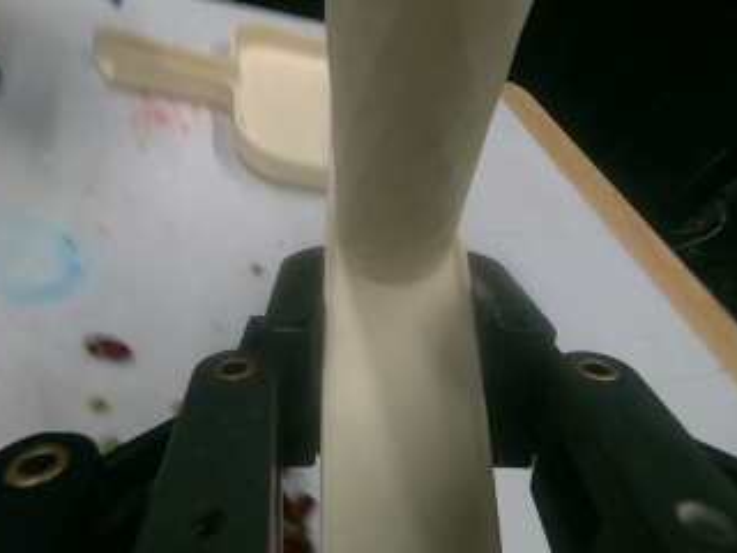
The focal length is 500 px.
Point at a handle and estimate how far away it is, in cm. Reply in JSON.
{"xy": [146, 63], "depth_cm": 29.4}
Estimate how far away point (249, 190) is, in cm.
28.0
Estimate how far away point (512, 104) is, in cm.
53.0
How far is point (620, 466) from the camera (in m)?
0.054
